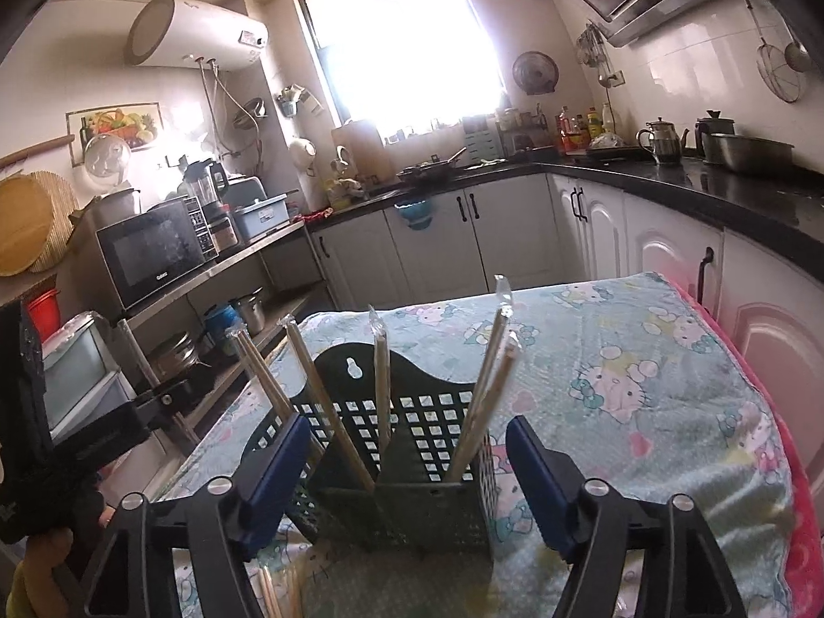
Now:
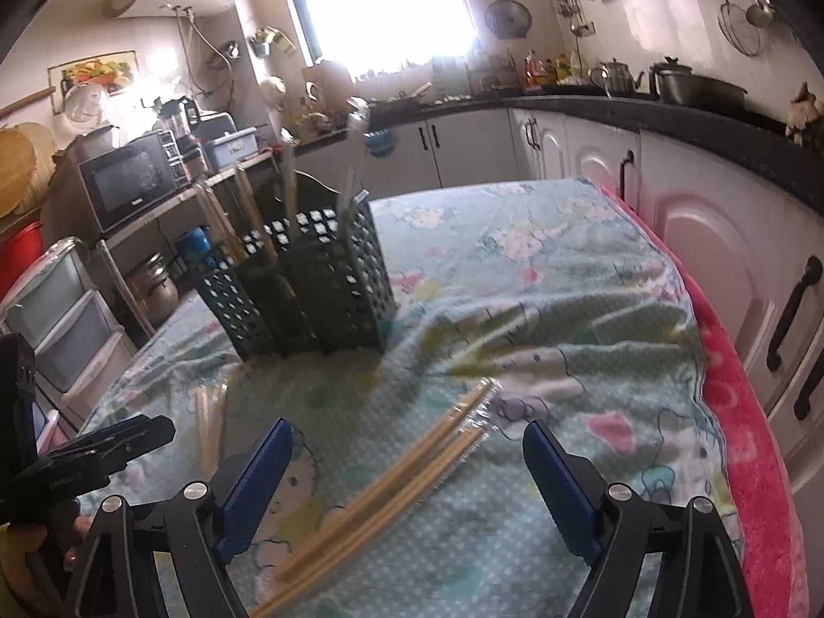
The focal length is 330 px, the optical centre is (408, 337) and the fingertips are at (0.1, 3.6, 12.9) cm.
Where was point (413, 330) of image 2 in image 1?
[527, 538]
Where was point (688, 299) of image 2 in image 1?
[786, 466]
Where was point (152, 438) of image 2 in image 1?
out of view
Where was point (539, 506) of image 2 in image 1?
out of view
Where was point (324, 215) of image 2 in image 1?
[418, 403]
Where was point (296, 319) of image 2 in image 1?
[384, 525]
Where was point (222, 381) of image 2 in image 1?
[290, 567]
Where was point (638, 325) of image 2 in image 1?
[746, 510]
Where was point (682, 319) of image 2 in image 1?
[781, 496]
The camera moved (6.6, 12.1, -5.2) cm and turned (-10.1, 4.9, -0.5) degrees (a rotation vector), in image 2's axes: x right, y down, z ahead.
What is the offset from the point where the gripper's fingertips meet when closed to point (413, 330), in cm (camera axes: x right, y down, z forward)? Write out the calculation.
Same point in image 1: (527, 538)
Lens distortion: too large to triangulate
Depth ~ 29.0 cm
Right of the camera = (x - centre x) * depth / focal length = (413 - 408) * 29.0 / 330 = 0.4 cm
Down from the camera = (y - centre y) * depth / focal length = (330 - 337) * 29.0 / 330 = -0.6 cm
From the fingertips = (right, down, depth) - fingertips = (0.4, -0.6, 29.0) - (0.1, 3.6, 12.9) = (0.3, -4.2, 16.1) cm
Between the fingers? no
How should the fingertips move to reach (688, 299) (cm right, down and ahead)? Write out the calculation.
Same point in image 1: (786, 466)
Lens distortion: too large to triangulate
Depth ~ 20.3 cm
Right of the camera ~ 23.8 cm
Down from the camera ~ -3.2 cm
From the fingertips = (right, down, depth) - fingertips = (23.8, -3.2, 20.3) - (0.1, 3.6, 12.9) = (23.7, -6.8, 7.4) cm
Between the fingers? no
